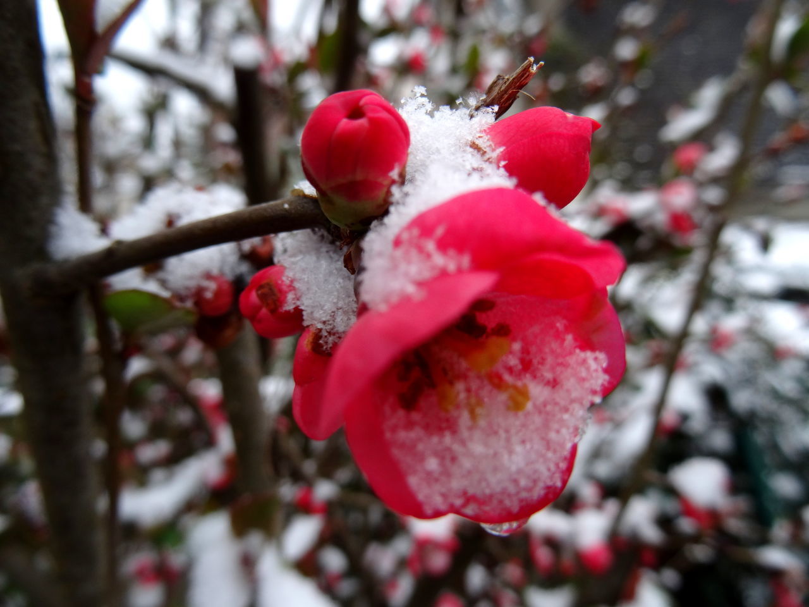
Next: overall length of the brown branch at <172, 245>. Report lengths in cm. Number only.
=> 3.0
Work out how far the flower bud at <354, 155> is from the camera's viewpoint. Report lengths in cm. Number only.
=> 5.2
Looking at the flower bud at <354, 155>, how wide is it? Report lengths in cm. Number only.
=> 1.2
